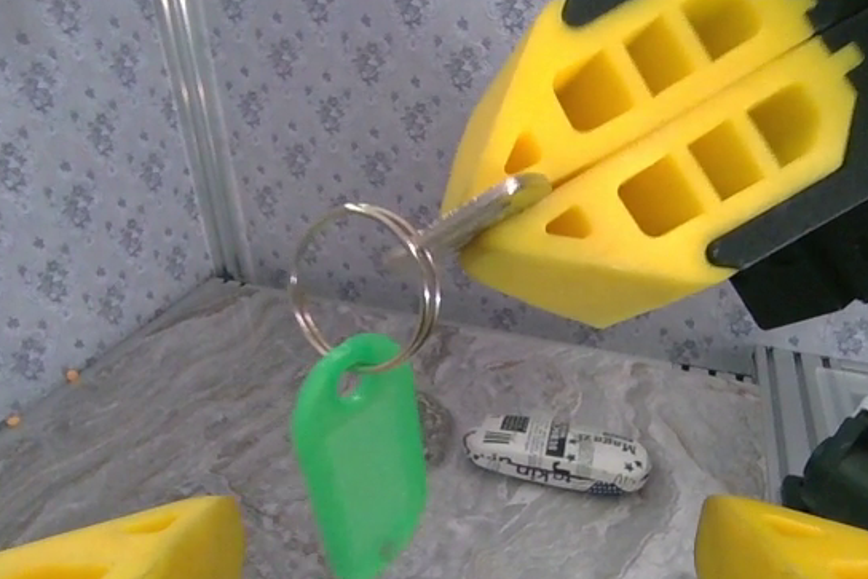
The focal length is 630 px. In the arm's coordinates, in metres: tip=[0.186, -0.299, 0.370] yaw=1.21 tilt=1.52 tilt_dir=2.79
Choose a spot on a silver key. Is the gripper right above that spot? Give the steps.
Silver key: at (485, 216)
Going straight down, the gripper lands: below the image
Error right in the image ≈ 0.003 m
Error up in the image ≈ 0.018 m
Image right, in the arm's axes = (cos(yaw), sin(yaw)) = (cos(1.21), sin(1.21)) = (0.353, 0.936)
Image up, in the arm's axes = (-sin(yaw), cos(yaw)) = (-0.936, 0.353)
Move = error right × image right + error up × image up = 0.003 × (0.353, 0.936) + 0.018 × (-0.936, 0.353) = (-0.016, 0.009) m
Goal = tip + move = (0.186, -0.299) + (-0.016, 0.009) = (0.170, -0.290) m
Length of the move = √((-0.016)² + 0.009²) = 0.018 m
Lined up (within 0.02 m)? 0.018 < 0.02, so yes
